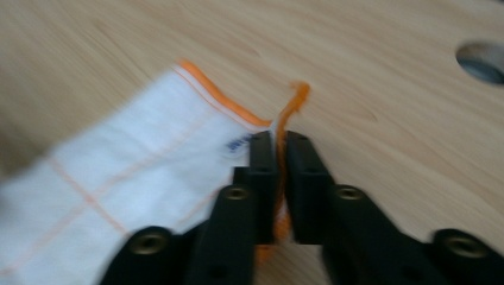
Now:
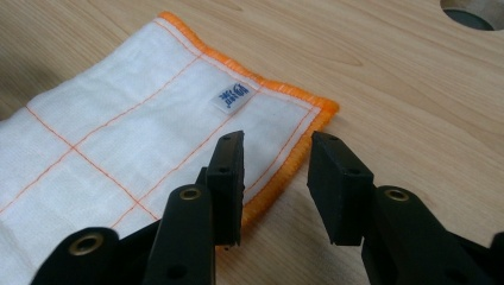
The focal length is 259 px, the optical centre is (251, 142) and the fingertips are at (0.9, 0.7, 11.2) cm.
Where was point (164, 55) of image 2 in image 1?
[182, 105]
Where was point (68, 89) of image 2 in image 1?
[89, 139]
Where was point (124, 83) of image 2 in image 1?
[142, 133]
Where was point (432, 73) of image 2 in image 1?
[446, 130]
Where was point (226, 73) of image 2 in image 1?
[239, 123]
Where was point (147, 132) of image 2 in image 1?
[161, 183]
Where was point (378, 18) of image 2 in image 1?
[394, 69]
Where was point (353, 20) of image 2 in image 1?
[369, 71]
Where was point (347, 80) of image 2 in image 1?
[360, 134]
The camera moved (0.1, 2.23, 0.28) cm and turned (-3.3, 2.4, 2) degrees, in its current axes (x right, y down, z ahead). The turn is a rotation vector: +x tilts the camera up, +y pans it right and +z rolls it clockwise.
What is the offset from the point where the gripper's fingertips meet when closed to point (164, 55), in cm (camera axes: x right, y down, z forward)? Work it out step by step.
Match in image 1: (182, 105)
Lens distortion: small
With the camera's turn undone = (182, 105) rotated by (3.3, -2.4, -2) degrees = (168, 92)
Shift in y = 92 - 55 = 37 px
Pixels from centre = 92 - 142 = -50 px
Depth = (focal length · move down - pixels from centre · move ahead) / shift = (259 · 2.23 - (-50) · 0.28) / 37 = (577.57 - (-14)) / 37 = 591.57 / 37 = 16.0 cm
Right of the camera = (x - centre x) · depth / focal length = (164 - 251) · 16.0 / 259 = -5.4 cm
Down from the camera = (y - centre y) · depth / focal length = (55 - 142) · 16.0 / 259 = -5.4 cm
Offset = (right, down, depth) - fingertips = (-5.4, -5.4, 16.0) - (0.9, 0.7, 11.2) = (-6.3, -6.1, 4.8) cm
Between the fingers? no
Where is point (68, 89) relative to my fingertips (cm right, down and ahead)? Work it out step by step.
Match in image 1: (89, 139)
Lens distortion: small
With the camera's turn undone = (89, 139) rotated by (3.3, -2.4, -2) degrees = (73, 130)
Shift in y = 130 - 89 = 41 px
Pixels from centre = 130 - 142 = -12 px
Depth = (focal length · move down - pixels from centre · move ahead) / shift = (259 · 2.23 - (-12) · 0.28) / 41 = (577.57 - (-3.36)) / 41 = 580.93 / 41 = 14.2 cm
Right of the camera = (x - centre x) · depth / focal length = (68 - 251) · 14.2 / 259 = -10.0 cm
Down from the camera = (y - centre y) · depth / focal length = (89 - 142) · 14.2 / 259 = -2.9 cm
Offset = (right, down, depth) - fingertips = (-10.0, -2.9, 14.2) - (0.9, 0.7, 11.2) = (-10.9, -3.6, 3.0) cm
Between the fingers? no
